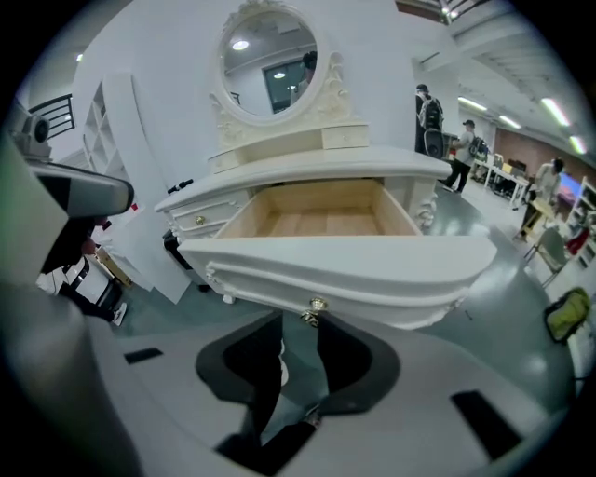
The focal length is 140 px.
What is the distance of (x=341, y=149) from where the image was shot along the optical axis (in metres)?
0.430

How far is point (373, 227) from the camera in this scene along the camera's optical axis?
0.946 ft

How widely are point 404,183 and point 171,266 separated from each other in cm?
145.8

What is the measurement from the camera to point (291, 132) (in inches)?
17.67

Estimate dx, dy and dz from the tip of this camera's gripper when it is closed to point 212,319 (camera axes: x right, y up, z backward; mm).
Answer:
(-573, -477, -689)

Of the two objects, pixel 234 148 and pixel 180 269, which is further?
pixel 180 269

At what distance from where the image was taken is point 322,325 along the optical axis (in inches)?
3.55

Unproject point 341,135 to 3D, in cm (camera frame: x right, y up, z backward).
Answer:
(15.2, 37.3, -41.7)

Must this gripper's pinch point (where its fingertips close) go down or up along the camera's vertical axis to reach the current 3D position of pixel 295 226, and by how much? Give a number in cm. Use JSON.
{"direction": "up", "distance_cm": 8.8}

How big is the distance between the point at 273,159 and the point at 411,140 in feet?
2.139

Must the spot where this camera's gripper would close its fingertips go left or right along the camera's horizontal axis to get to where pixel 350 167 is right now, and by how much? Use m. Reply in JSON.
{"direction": "right", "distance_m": 0.103}

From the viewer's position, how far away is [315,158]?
30.6cm

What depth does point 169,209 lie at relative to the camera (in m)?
0.410

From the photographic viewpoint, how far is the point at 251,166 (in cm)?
44.5

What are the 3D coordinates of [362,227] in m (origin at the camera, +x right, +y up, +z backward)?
(0.143, 0.030, -0.296)

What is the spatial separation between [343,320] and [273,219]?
0.342 metres

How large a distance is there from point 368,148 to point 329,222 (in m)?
0.317

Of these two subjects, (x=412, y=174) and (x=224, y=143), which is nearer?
(x=412, y=174)

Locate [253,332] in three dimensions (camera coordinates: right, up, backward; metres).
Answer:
(-0.025, -0.051, -0.069)

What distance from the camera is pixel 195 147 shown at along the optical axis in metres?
0.635

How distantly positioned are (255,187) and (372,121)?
1.917 feet

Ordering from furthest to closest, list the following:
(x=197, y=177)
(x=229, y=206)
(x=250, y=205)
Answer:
(x=197, y=177)
(x=229, y=206)
(x=250, y=205)

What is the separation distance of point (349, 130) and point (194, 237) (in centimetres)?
69.2

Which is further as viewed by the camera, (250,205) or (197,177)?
(197,177)

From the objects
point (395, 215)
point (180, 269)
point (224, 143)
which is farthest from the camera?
point (180, 269)

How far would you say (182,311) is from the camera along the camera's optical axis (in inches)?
34.43

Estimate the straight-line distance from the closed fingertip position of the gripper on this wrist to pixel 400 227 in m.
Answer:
0.195
